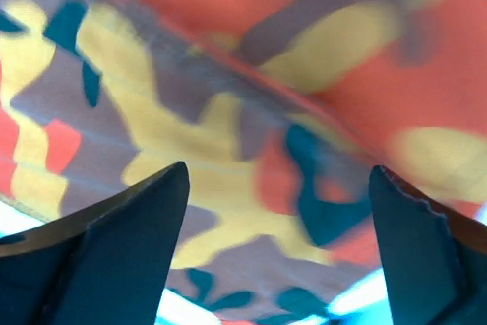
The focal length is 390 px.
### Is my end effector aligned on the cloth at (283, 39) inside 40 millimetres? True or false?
True

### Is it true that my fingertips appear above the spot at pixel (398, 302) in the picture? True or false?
True.

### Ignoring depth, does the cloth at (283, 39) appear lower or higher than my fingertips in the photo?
The cloth at (283, 39) is higher in the photo.

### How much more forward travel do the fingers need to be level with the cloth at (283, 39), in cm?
Roughly 4.7 centimetres ahead of the tips.

